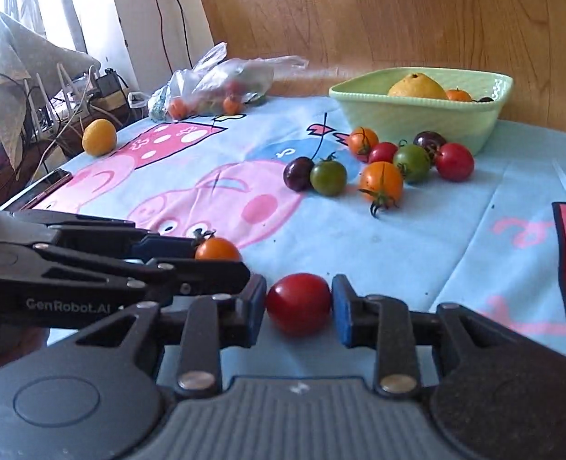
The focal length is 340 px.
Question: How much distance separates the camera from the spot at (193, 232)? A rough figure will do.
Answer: 245 mm

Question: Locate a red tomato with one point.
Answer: (299, 303)

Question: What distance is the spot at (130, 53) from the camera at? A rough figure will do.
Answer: 673 mm

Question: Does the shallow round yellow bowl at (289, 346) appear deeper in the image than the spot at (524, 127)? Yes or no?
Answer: The camera can't see the shallow round yellow bowl from here.

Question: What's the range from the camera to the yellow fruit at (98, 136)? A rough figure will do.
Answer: 479 mm

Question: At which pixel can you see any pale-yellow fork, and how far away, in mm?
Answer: I'd need a view that shows the pale-yellow fork, and this one doesn't.

